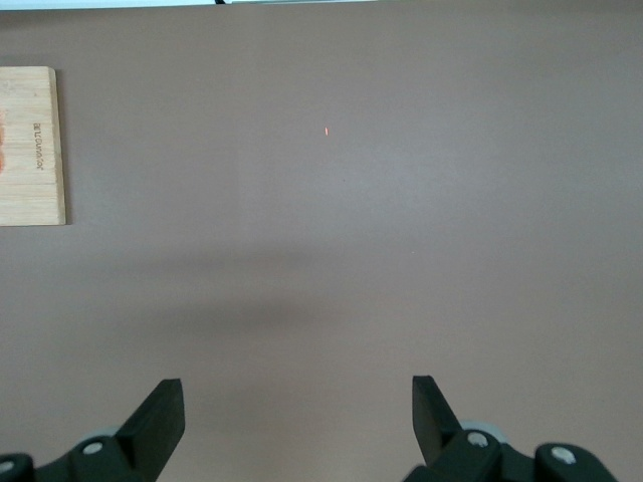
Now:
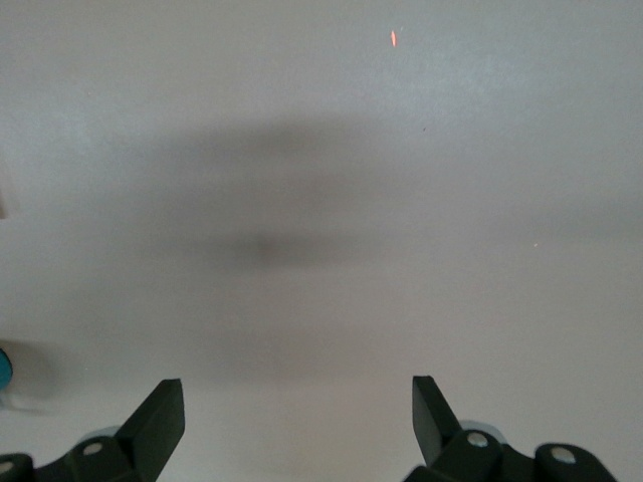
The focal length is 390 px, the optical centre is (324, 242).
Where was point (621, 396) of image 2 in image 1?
[477, 356]
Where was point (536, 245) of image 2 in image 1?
[413, 250]
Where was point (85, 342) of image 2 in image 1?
[110, 316]
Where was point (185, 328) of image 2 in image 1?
[185, 305]
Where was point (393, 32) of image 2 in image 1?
[326, 128]
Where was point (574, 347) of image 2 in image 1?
[443, 321]
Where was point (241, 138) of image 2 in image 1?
[238, 178]
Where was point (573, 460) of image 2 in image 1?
on the gripper
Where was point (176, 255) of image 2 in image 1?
[187, 251]
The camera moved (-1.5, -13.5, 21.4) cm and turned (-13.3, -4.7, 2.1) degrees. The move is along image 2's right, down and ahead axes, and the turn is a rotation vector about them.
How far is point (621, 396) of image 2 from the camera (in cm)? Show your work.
Same point in image 1: (477, 356)
Lens distortion: small
Without the rotation = (477, 356) rotated by (13.3, 4.7, -2.1) degrees = (511, 259)
Parallax in y = 259 − 396 = -137 px
Pixels from centre = 259 − 242 = 17 px
Depth = (focal length × move down − pixels from centre × move ahead) / parallax = (390 × (-13.5) − 17 × 21.4) / (-137) = (-5265 − 363.8) / (-137) = -5628.8 / (-137) = 41.1 cm
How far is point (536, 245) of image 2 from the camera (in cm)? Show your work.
Same point in image 1: (413, 250)
Lens distortion: small
Without the rotation = (413, 250) rotated by (13.3, 4.7, -2.1) degrees = (449, 153)
Parallax in y = 153 − 245 = -92 px
Pixels from centre = 153 − 242 = -89 px
Depth = (focal length × move down − pixels from centre × move ahead) / parallax = (390 × (-13.5) − (-89) × 21.4) / (-92) = (-5265 − (-1904.6)) / (-92) = -3360.4 / (-92) = 36.5 cm
